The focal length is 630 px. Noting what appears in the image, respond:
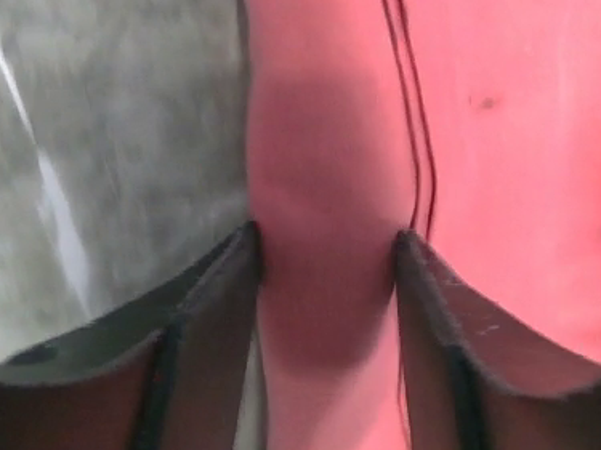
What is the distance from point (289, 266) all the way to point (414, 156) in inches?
1.78

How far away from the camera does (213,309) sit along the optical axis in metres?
0.103

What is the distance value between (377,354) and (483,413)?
130 mm

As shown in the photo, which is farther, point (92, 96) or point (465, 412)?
point (92, 96)

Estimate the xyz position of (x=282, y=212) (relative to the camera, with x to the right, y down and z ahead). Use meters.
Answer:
(-0.004, -0.003, 0.153)

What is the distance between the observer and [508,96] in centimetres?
18.1

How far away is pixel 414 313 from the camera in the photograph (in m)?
0.107

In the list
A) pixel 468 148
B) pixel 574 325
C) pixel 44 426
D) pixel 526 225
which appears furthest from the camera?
pixel 574 325

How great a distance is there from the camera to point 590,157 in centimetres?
20.7

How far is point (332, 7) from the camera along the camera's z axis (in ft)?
0.461

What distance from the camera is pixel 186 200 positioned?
0.476ft

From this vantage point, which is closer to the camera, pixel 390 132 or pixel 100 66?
pixel 100 66

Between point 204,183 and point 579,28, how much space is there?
0.129 meters

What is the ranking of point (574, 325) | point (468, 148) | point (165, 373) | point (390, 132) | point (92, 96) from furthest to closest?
point (574, 325) → point (468, 148) → point (390, 132) → point (92, 96) → point (165, 373)

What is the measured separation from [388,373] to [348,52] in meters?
0.093

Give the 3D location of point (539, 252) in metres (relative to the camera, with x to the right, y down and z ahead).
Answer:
(0.081, 0.009, 0.207)

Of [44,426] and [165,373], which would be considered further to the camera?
[165,373]

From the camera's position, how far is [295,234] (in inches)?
6.13

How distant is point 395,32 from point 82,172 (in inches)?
3.20

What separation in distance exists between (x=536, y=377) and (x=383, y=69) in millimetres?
101

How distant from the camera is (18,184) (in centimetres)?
12.7

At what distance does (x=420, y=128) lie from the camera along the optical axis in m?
0.167

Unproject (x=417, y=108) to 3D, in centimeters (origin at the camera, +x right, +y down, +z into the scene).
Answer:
(3.2, -3.1, 16.5)
